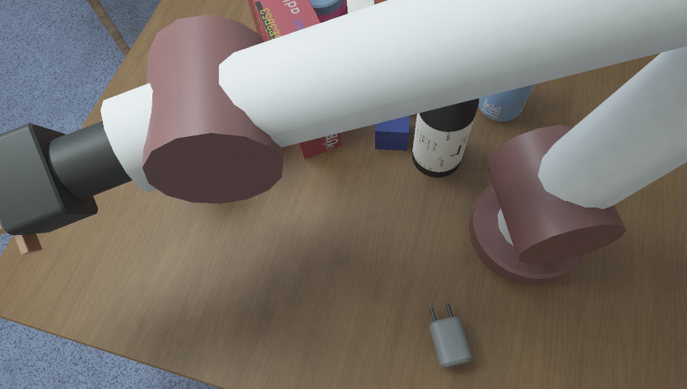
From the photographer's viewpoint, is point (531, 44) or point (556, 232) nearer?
point (531, 44)

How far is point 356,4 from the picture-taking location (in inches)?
29.46

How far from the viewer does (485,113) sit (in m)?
0.640

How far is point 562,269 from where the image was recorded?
513mm

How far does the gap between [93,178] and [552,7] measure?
324 millimetres

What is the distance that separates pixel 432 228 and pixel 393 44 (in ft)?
1.107

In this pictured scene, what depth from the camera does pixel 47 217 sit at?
334mm

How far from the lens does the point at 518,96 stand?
1.934ft

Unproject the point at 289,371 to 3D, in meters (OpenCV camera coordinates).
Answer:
(-0.060, 0.196, 0.517)

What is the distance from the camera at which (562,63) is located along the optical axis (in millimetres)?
269

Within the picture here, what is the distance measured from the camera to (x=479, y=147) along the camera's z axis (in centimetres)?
62.9

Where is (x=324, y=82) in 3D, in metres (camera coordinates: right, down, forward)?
(-0.012, -0.072, 0.298)

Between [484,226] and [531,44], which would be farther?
[484,226]

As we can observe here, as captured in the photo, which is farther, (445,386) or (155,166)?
(445,386)

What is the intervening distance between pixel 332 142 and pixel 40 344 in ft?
3.532

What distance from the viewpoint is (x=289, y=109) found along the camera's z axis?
0.312m

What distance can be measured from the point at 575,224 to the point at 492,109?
0.252 metres
